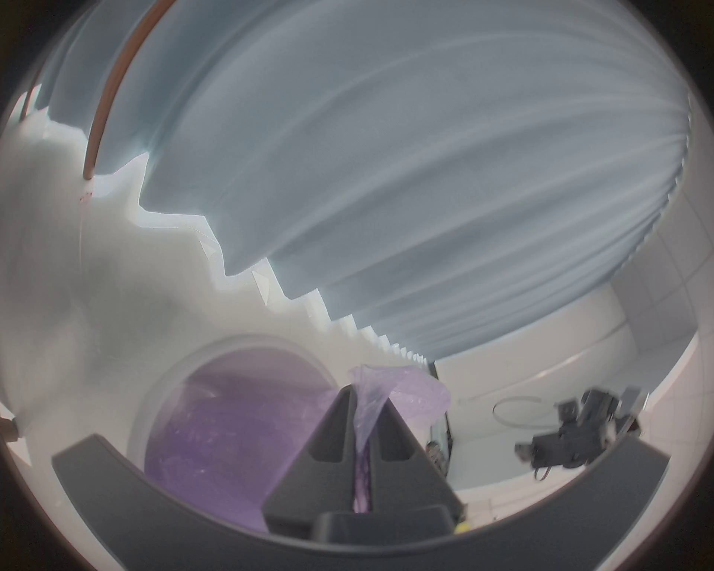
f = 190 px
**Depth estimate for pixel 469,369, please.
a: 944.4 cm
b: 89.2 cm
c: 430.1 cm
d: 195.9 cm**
d

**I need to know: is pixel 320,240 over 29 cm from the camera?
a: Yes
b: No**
a

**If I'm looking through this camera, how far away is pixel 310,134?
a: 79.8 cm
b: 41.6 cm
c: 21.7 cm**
c

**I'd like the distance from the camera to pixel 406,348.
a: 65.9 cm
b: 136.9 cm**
b

